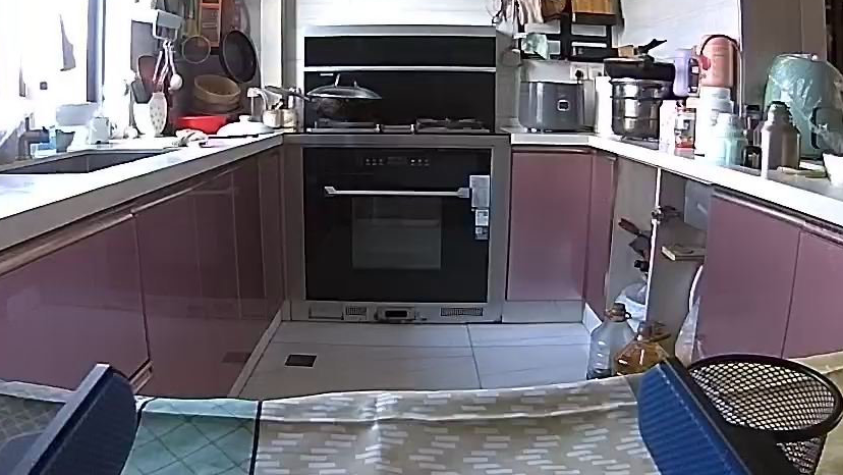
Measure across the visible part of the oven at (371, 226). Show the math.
Physical size ≈ 87.9 cm
Edges: (290, 225), (506, 229)
Size in pixels = √((506 - 290)² + (229 - 225)²) = 216 px
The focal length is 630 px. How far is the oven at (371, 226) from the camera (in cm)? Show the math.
Distance from the camera = focal length × physical size / size in pixels = 630 × 87.9 / 216 = 256.4 cm
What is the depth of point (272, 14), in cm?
293.1
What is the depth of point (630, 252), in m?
2.074
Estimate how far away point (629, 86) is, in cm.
216.5
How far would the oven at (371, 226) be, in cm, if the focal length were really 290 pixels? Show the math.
Distance from the camera = focal length × physical size / size in pixels = 290 × 87.9 / 216 = 118.0 cm
